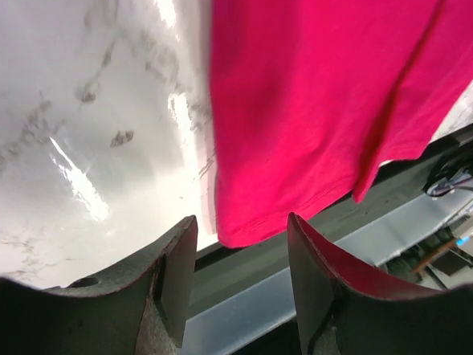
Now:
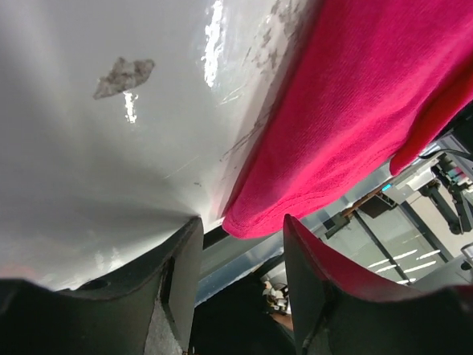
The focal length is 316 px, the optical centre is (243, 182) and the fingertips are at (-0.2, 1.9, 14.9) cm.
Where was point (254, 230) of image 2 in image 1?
[236, 238]
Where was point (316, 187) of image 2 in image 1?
[280, 207]
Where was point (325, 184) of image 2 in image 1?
[286, 205]
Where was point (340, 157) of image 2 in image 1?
[287, 183]
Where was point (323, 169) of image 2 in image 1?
[278, 192]
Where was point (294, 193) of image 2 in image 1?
[263, 211]
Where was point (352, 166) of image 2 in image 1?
[299, 192]
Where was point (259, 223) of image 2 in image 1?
[239, 233]
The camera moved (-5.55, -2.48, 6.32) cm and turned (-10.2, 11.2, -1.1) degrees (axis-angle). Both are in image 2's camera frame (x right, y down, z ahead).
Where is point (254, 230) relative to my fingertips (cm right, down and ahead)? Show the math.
Match in image 1: (236, 238)
Lens distortion: small
Corrected for the turn = (236, 238) rotated by (10.2, -11.2, 1.1) degrees = (173, 181)
Shift in x = 173 − 254 = -81 px
Pixels from centre = 173 − 243 = -70 px
Depth = (focal length × move right − pixels from centre × move ahead) ÷ shift = (316 × (-5.55) − (-70) × 6.32) ÷ (-81) = (-1753.8 − (-442.4)) ÷ (-81) = -1311.4 ÷ (-81) = 16.2 cm
Right of the camera = (x − centre x) × depth ÷ focal length = (254 − 243) × 16.2 ÷ 316 = 0.6 cm
Down from the camera = (y − centre y) × depth ÷ focal length = (230 − 182) × 16.2 ÷ 316 = 2.5 cm
From the fingertips = (right, down, depth) − fingertips = (0.6, 2.5, 16.2) − (-0.2, 1.9, 14.9) = (0.8, 0.6, 1.3) cm
Between the fingers? maybe
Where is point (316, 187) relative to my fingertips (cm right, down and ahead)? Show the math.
Match in image 1: (280, 207)
Lens distortion: small
Corrected for the turn = (280, 207) rotated by (10.2, -11.2, 1.1) degrees = (218, 151)
Shift in x = 218 − 316 = -98 px
Pixels from centre = 218 − 243 = -25 px
Depth = (focal length × move right − pixels from centre × move ahead) ÷ shift = (316 × (-5.55) − (-25) × 6.32) ÷ (-98) = (-1753.8 − (-158)) ÷ (-98) = -1595.8 ÷ (-98) = 16.3 cm
Right of the camera = (x − centre x) × depth ÷ focal length = (316 − 243) × 16.3 ÷ 316 = 3.8 cm
Down from the camera = (y − centre y) × depth ÷ focal length = (187 − 182) × 16.3 ÷ 316 = 0.3 cm
From the fingertips = (right, down, depth) − fingertips = (3.8, 0.3, 16.3) − (-0.2, 1.9, 14.9) = (4.0, -1.6, 1.4) cm
Between the fingers? no
